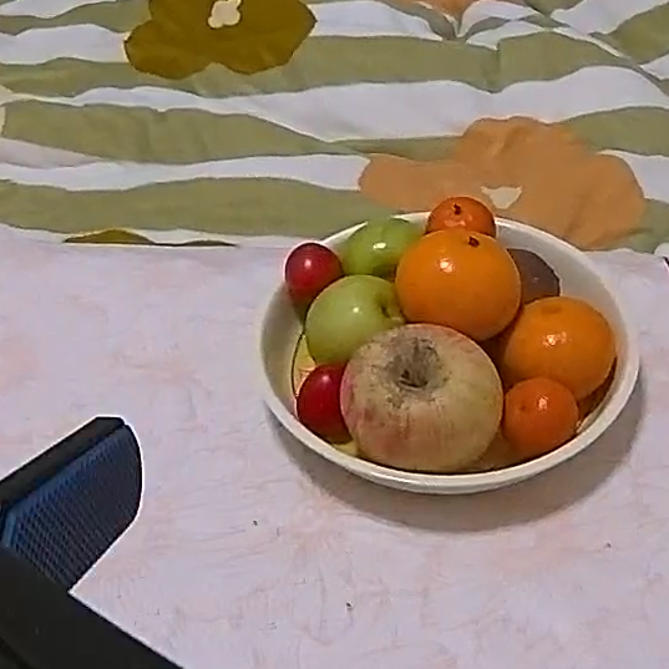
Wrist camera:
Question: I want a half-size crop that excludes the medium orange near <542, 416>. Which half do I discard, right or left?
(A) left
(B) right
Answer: B

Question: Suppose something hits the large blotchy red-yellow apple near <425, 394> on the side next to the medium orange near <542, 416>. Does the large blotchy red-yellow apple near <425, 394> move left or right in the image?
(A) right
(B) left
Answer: B

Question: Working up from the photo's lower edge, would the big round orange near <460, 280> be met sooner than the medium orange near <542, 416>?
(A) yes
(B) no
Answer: B

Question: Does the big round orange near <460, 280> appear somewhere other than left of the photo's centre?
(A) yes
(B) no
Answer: A

